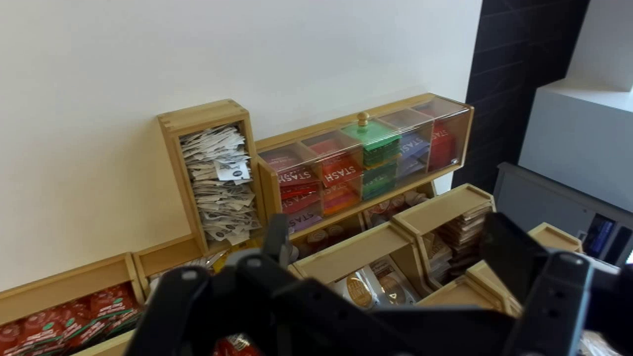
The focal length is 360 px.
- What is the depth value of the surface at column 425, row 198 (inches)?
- About 25 inches.
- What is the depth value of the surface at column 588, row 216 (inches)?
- About 91 inches.
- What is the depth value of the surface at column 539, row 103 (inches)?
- About 91 inches.
